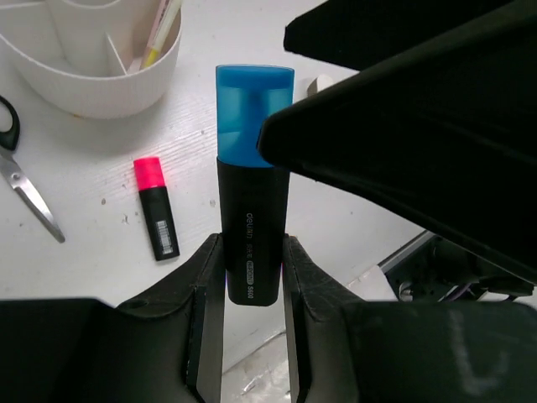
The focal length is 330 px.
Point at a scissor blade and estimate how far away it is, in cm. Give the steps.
Location: (25, 189)
Opposite edges: (17, 180), (65, 237)
Apparent span = sqrt((65 - 17)**2 + (237 - 180)**2) = 75 px
True span ~ 6.7 cm
Distance from the camera = focal length * true span / apparent span = 330 * 6.7 / 75 = 29.5 cm
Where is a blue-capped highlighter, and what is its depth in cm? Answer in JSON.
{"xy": [252, 92], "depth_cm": 10.2}
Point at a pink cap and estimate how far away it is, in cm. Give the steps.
Location: (148, 171)
Opposite edges: (146, 158), (151, 187)
Apparent span = sqrt((151 - 146)**2 + (187 - 158)**2) = 29 px
True span ~ 3.0 cm
Distance from the camera = focal length * true span / apparent span = 330 * 3.0 / 29 = 34.1 cm
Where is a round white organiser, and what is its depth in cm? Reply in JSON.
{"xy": [77, 49], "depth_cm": 28.0}
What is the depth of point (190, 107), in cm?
37.4
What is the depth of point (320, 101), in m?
0.073
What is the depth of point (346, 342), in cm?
4.0
